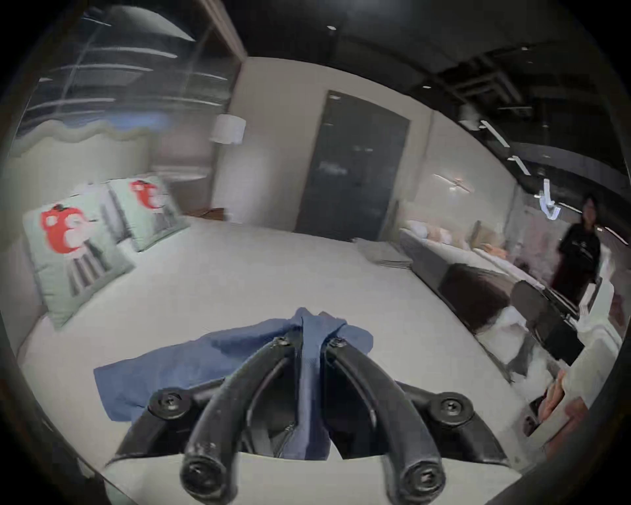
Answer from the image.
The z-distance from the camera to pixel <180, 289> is 0.49 m.
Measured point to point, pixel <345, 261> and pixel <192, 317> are 0.78 m apart.
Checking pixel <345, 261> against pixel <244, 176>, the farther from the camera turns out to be pixel <244, 176>.
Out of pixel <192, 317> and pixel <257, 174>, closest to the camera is pixel <192, 317>.
